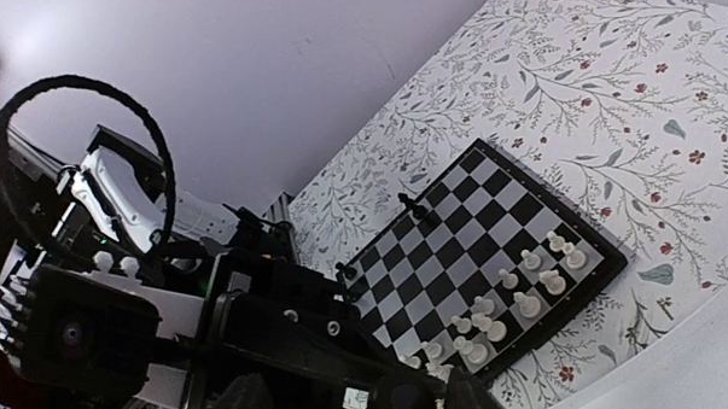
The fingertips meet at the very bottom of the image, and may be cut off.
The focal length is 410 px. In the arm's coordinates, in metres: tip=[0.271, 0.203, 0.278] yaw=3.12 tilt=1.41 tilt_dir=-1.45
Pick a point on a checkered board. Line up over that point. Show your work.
Checkered board: pixel (425, 269)
Going straight down, the gripper lands at: (386, 406)
Error right in the image ≈ -0.110 m (measured parallel to the ground, though from here the point appears right of the landing spot)
Error up in the image ≈ 0.266 m
Image right, in the arm's axes = (cos(yaw), sin(yaw)) = (cos(3.12), sin(3.12)) = (-1.000, 0.022)
Image up, in the arm's axes = (-sin(yaw), cos(yaw)) = (-0.022, -1.000)
Move = error right × image right + error up × image up = -0.110 × (-1.000, 0.022) + 0.266 × (-0.022, -1.000) = (0.104, -0.268) m
New position = tip + move = (0.271, 0.203) + (0.104, -0.268) = (0.375, -0.065) m
Distance to move = √(0.104² + (-0.268)²) = 0.287 m
Lined up before the move (within 0.02 m)? 0.287 ≥ 0.02, so no
